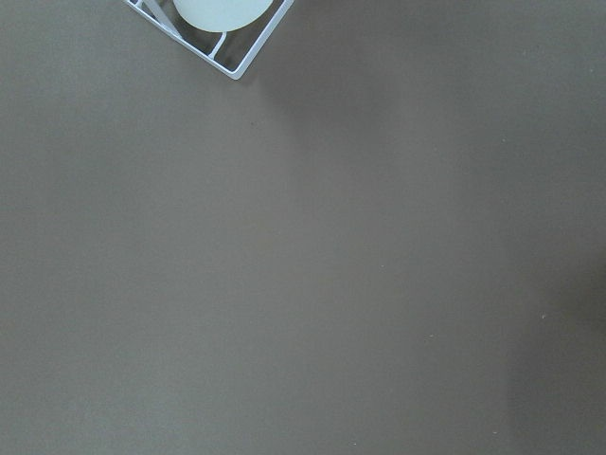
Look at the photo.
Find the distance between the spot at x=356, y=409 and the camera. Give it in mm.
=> 359 mm.
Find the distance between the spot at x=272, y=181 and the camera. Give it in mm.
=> 370 mm.
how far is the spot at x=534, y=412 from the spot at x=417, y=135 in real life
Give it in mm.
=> 242 mm.
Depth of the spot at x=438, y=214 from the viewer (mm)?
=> 360 mm.
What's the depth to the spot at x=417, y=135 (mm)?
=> 364 mm.
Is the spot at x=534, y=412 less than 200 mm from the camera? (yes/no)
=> No.
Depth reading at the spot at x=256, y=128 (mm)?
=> 372 mm.
